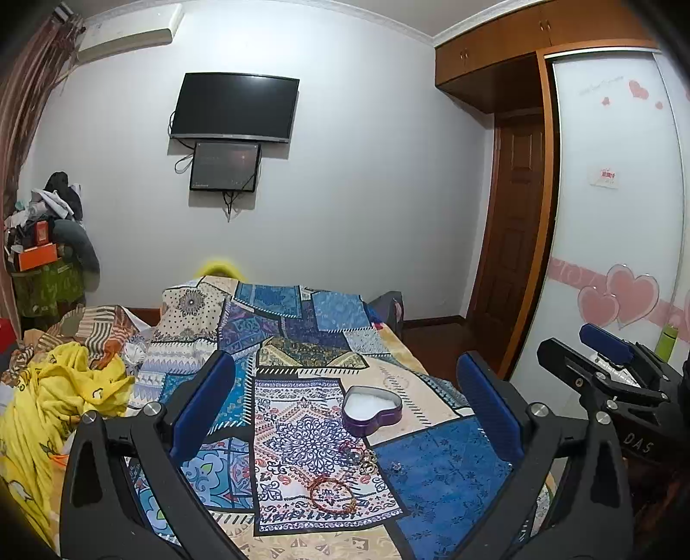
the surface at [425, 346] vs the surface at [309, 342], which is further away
The surface at [425, 346].
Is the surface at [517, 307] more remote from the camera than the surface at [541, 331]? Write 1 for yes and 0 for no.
1
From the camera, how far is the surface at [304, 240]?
About 5.4 feet.
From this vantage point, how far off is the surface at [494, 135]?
About 6.1 feet.
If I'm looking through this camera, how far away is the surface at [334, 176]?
About 5.3 feet.
